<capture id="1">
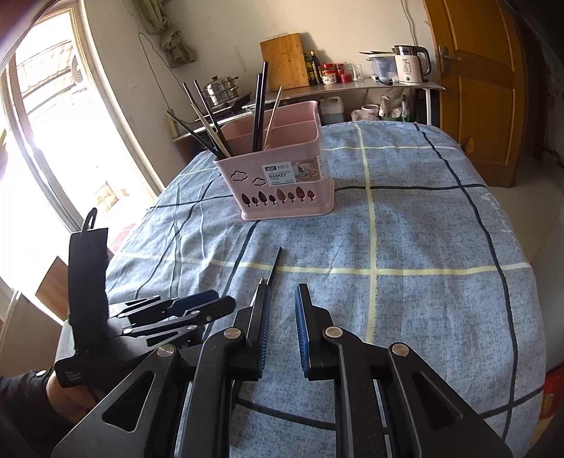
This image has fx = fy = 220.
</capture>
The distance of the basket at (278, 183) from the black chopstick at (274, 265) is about 10.7 cm.
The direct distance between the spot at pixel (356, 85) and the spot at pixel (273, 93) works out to 63.1 cm.
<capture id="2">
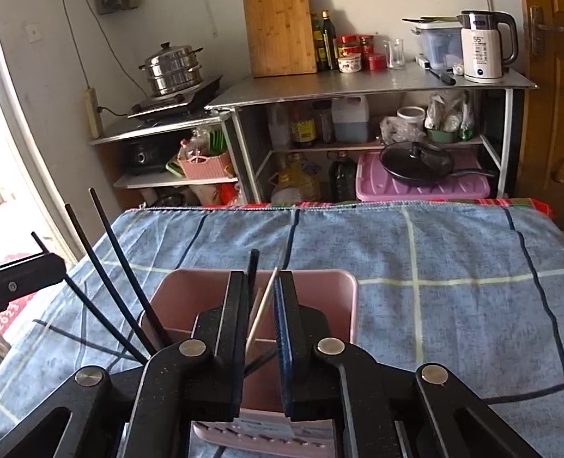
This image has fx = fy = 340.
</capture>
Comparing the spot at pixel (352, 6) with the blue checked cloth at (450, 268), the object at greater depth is the spot at pixel (352, 6).
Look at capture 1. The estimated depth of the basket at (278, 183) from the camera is 28.4 cm.
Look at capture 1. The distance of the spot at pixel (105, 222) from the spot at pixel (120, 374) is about 390.5 cm.
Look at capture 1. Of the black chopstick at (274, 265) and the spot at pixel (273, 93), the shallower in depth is the black chopstick at (274, 265).
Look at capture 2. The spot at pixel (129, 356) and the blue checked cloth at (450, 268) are 40.3 cm apart.
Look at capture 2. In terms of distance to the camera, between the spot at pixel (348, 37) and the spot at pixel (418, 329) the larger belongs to the spot at pixel (348, 37).
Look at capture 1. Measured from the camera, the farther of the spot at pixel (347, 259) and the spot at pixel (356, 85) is the spot at pixel (356, 85).
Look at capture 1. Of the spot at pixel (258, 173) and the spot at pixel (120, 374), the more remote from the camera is the spot at pixel (258, 173).
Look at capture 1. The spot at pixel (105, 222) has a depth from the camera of 275.8 cm.
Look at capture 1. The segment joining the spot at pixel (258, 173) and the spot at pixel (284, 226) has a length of 8.1 cm.
